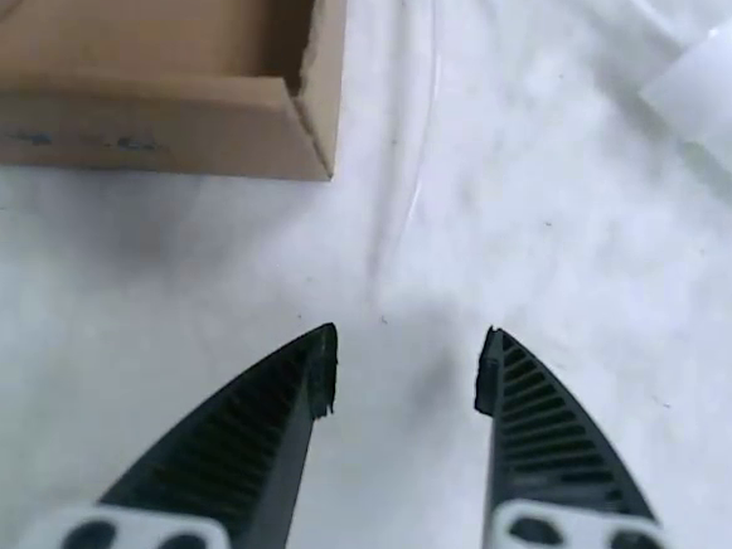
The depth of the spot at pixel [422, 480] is 6.5 inches.
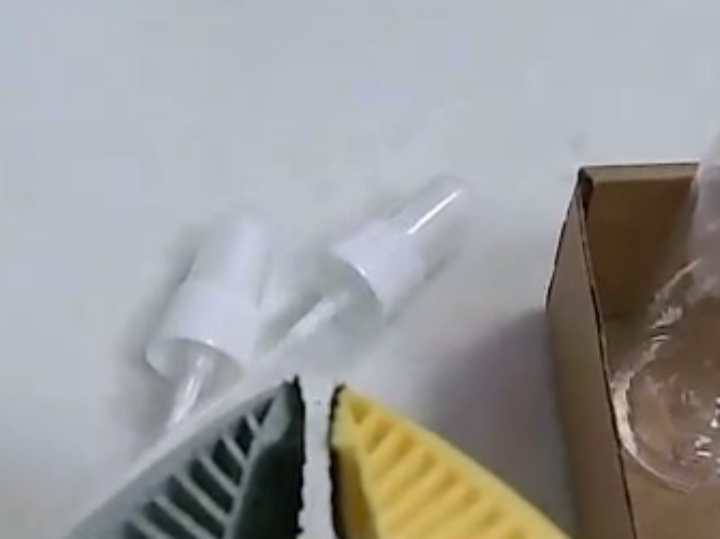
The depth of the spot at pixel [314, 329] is 9.6 inches.
